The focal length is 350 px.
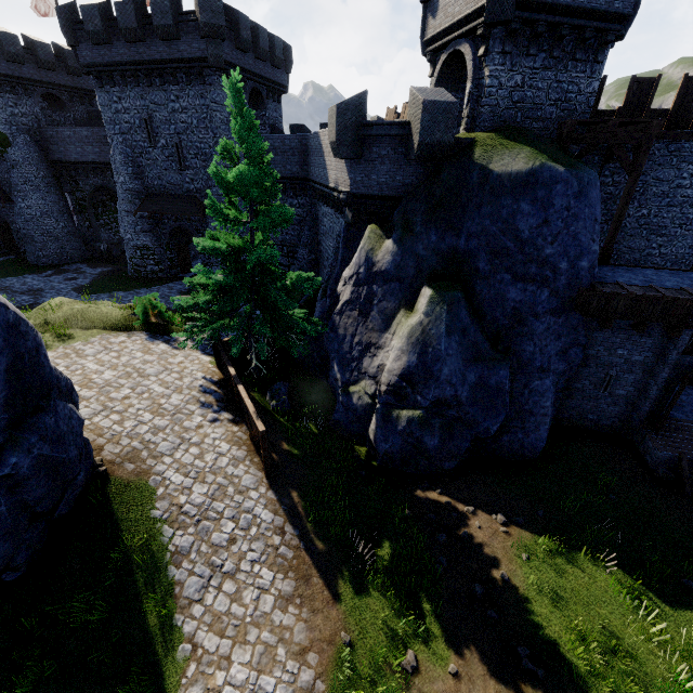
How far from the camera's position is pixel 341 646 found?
773cm

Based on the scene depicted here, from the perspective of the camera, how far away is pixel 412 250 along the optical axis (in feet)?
41.8

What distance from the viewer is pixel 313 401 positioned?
15.8m

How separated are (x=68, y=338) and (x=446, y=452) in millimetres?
15737

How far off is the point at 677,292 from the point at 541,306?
14.3ft

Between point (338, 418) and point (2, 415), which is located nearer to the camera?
point (2, 415)

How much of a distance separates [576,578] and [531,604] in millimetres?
1592

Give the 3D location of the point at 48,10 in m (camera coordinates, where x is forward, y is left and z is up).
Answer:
(30.97, 26.66, 30.05)

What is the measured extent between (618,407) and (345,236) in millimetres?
13204

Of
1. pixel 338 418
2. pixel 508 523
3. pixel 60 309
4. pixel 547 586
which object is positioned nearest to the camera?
pixel 547 586

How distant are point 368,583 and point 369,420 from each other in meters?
5.41

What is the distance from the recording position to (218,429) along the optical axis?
1165 cm

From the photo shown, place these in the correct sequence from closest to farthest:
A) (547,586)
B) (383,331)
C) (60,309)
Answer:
(547,586) → (383,331) → (60,309)

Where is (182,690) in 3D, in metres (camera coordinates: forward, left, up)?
(6.99, 3.31, -6.93)

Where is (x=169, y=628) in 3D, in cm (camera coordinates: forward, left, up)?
(769, 393, -626)

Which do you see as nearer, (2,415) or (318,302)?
(2,415)

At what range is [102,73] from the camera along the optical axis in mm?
23531

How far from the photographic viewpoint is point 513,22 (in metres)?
11.5

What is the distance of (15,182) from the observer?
29328mm

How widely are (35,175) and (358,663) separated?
4076cm

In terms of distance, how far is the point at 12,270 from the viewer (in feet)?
98.7

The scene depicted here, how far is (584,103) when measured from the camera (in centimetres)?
1372

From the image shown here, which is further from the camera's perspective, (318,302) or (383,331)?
(318,302)
